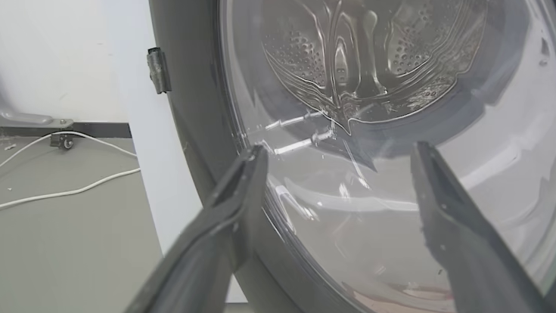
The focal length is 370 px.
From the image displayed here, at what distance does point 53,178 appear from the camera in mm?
1077

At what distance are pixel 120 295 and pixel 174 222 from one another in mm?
267

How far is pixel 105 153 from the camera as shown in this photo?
1.163 metres

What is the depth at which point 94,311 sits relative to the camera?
2.369ft

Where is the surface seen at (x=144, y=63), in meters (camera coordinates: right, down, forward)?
(-0.146, -0.103, 0.438)

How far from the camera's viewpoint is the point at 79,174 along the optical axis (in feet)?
3.565

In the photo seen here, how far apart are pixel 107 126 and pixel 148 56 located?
2.879 ft

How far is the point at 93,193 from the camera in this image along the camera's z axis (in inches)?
39.92

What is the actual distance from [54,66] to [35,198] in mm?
368

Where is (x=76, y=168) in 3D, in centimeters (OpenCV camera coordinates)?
(-53.8, 3.0, 111.2)

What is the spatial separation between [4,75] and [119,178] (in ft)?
1.523

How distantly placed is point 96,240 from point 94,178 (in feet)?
0.792

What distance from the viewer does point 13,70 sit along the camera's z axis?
1140 millimetres

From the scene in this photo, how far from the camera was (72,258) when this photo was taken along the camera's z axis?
2.745ft

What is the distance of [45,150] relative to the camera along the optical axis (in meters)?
1.204

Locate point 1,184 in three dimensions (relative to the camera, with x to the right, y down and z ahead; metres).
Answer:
(-0.699, 0.070, 1.071)

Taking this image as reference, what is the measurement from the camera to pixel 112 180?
3.452 feet

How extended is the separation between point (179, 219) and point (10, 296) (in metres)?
0.434
